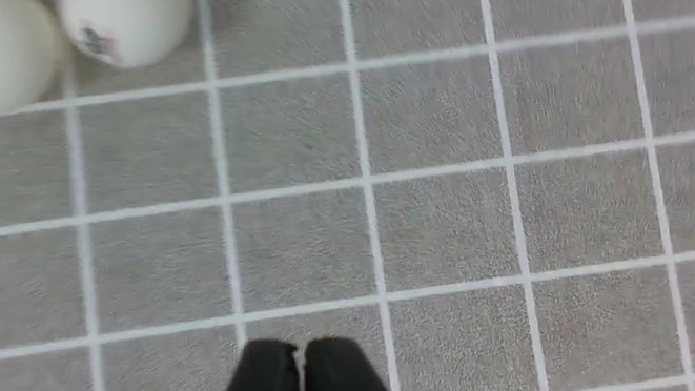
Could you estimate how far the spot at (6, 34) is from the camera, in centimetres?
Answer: 27.9cm
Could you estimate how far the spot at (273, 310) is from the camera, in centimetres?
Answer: 32.0cm
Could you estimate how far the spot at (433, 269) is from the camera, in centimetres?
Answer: 32.7cm
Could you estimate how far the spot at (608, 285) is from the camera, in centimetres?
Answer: 33.4cm
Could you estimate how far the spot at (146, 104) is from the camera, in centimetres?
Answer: 32.1cm
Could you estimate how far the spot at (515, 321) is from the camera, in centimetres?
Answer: 32.9cm
